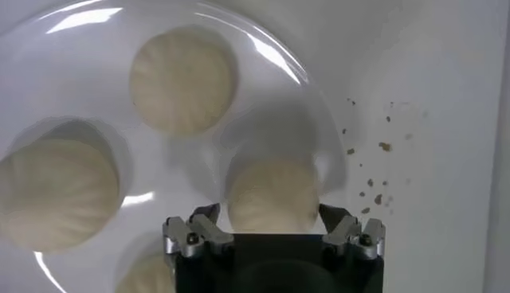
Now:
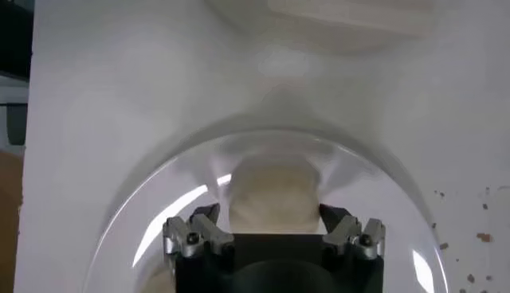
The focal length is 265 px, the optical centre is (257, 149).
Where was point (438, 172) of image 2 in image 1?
[351, 82]
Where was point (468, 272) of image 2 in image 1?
[369, 177]
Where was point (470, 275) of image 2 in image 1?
[370, 180]
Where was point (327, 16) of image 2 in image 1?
out of view
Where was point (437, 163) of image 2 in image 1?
[351, 73]
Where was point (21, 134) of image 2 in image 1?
out of view
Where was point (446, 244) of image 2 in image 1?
[353, 150]
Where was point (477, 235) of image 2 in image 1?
[379, 144]
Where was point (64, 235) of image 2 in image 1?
out of view
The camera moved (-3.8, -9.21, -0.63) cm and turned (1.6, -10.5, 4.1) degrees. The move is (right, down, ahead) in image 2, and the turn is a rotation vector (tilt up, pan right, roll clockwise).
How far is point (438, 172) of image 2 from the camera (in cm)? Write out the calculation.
Match in image 1: (351, 82)
Lens distortion: small
Without the rotation = (351, 82) rotated by (-1.6, 10.5, -4.1) degrees = (404, 76)
Parallax in y = 76 − 172 = -96 px
Pixels from centre = 76 − 149 = -73 px
Depth = (focal length × move down − pixels from centre × move ahead) / parallax = (265 × (-9.21) − (-73) × (-0.63)) / (-96) = (-2440.65 − 45.99) / (-96) = -2486.64 / (-96) = 25.9 cm
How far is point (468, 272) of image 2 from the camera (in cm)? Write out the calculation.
Match in image 1: (369, 177)
Lens distortion: small
Without the rotation = (369, 177) rotated by (-1.6, 10.5, -4.1) degrees = (435, 177)
Parallax in y = 177 − 272 = -95 px
Pixels from centre = 177 − 149 = 28 px
Depth = (focal length × move down − pixels from centre × move ahead) / parallax = (265 × (-9.21) − 28 × (-0.63)) / (-95) = (-2440.65 − (-17.64)) / (-95) = -2423.01 / (-95) = 25.5 cm
